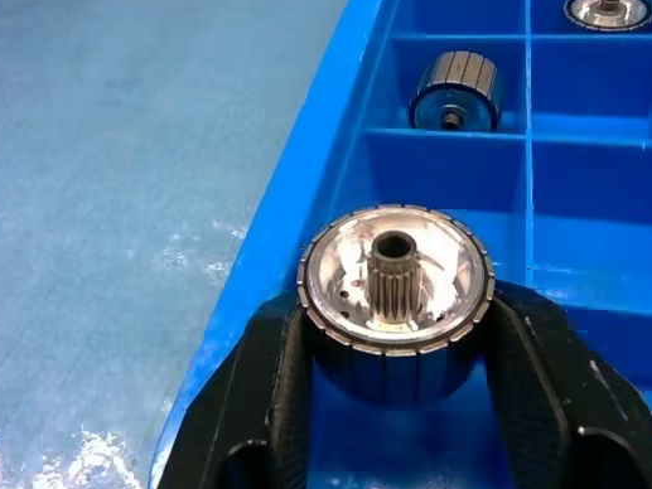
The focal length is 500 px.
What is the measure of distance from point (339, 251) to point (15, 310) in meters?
0.153

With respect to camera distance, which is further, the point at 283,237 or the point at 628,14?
the point at 628,14

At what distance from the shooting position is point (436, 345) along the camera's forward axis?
84 mm

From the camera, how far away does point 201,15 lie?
340 millimetres

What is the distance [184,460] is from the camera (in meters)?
0.063

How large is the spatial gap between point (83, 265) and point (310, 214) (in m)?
0.127

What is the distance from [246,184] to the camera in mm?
222

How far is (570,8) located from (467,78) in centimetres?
7.0

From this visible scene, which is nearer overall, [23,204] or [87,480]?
[87,480]

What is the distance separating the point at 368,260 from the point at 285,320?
0.019 m

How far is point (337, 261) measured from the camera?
0.323 feet

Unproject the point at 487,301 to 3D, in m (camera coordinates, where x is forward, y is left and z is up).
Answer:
(0.089, -0.029, -0.010)

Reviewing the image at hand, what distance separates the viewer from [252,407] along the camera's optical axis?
0.223 ft

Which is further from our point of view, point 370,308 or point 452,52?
point 452,52

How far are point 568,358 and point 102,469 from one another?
13.6 centimetres

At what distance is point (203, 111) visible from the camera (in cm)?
26.3

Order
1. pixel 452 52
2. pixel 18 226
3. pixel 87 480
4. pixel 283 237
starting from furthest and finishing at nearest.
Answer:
pixel 18 226 > pixel 452 52 > pixel 87 480 > pixel 283 237

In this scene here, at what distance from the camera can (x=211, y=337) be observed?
3.83 inches

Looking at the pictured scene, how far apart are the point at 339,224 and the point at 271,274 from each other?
1.8 centimetres

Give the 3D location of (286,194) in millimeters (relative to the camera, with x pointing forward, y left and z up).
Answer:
(123, 9, 12)

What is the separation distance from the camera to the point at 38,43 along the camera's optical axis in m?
0.344

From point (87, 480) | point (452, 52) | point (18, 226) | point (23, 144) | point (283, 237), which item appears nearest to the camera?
point (283, 237)

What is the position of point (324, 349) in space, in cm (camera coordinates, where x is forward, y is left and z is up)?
(9.2, 0.0, -1.9)
